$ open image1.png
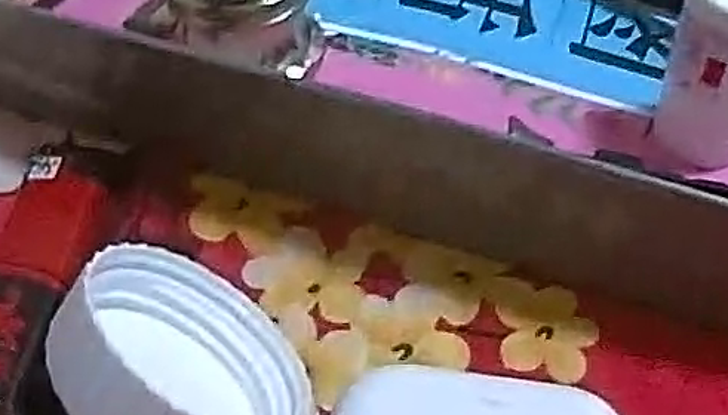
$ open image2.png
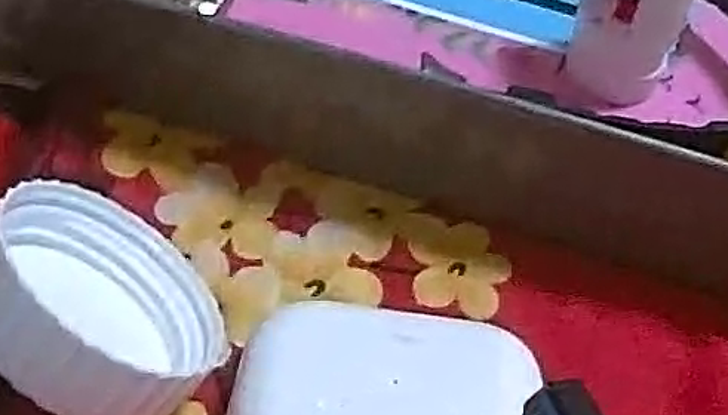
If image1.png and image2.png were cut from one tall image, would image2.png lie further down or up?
Down.

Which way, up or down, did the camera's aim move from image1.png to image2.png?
Down.

